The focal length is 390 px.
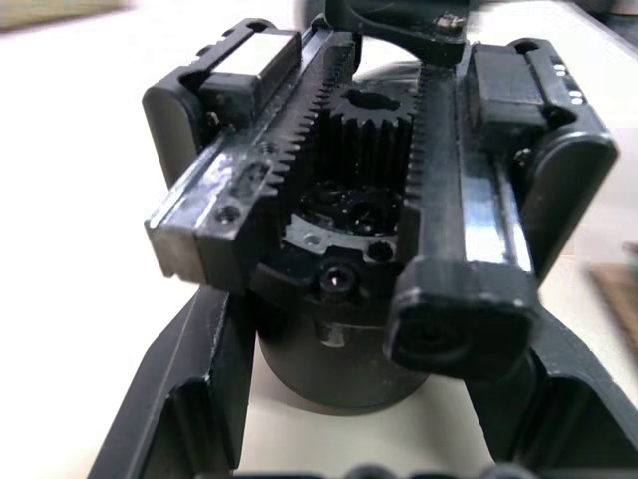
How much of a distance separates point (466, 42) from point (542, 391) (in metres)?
0.061

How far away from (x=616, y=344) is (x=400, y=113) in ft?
0.294

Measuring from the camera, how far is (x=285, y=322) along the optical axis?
0.069 m

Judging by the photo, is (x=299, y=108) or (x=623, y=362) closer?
(x=299, y=108)

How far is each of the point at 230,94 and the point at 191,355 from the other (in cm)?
4.0

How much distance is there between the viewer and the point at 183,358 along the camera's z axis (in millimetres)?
61

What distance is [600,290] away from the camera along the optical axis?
11.6cm

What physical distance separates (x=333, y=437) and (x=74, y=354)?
2.75 inches

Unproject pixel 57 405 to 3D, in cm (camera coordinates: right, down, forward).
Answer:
(-6.1, 3.9, 9.1)

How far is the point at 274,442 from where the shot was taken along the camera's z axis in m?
0.084

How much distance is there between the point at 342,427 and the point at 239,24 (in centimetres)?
8.4

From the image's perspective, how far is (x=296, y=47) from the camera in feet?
0.225

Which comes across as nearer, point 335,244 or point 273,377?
point 335,244

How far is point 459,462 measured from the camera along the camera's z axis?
0.081m

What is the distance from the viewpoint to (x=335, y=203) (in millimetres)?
65

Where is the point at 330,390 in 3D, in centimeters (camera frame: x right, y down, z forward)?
(0.2, 3.1, 7.9)

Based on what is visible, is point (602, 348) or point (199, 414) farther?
point (602, 348)

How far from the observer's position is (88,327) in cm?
10.8

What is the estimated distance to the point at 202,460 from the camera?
6.3 centimetres

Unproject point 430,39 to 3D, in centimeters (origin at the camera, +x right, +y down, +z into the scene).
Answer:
(1.9, -3.3, 6.6)
